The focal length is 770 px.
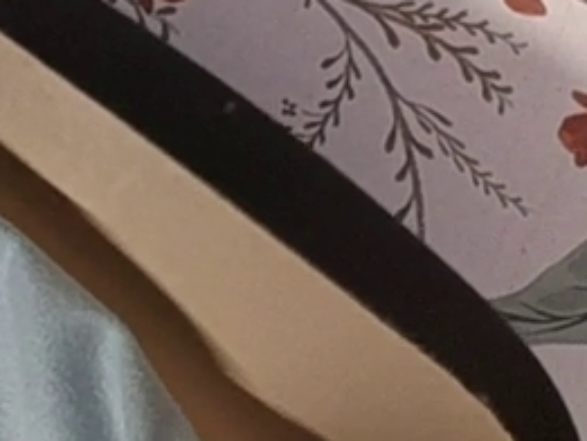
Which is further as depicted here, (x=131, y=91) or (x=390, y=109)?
(x=390, y=109)

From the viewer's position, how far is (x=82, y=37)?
0.295 ft

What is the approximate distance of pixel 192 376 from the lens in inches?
4.11

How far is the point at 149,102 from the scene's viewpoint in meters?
0.086

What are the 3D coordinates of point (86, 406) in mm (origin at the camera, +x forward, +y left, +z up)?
(102, 28, -26)

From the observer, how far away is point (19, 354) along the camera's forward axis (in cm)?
10.5

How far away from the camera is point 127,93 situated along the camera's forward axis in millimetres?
86

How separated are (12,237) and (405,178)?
0.061 metres

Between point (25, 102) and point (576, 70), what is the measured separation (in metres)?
0.083

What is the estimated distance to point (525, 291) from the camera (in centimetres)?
11.3

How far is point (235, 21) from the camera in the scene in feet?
0.417

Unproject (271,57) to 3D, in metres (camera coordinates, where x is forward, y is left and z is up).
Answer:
(0.125, 0.003, 0.027)

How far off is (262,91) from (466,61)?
3.4 centimetres

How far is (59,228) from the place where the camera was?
110 millimetres

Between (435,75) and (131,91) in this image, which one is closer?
(131,91)

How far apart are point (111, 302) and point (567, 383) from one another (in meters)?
0.069

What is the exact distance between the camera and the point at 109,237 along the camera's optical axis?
0.104 metres

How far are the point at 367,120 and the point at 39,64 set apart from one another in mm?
53

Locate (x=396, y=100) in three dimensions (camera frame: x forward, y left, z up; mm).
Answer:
(120, -17, 19)
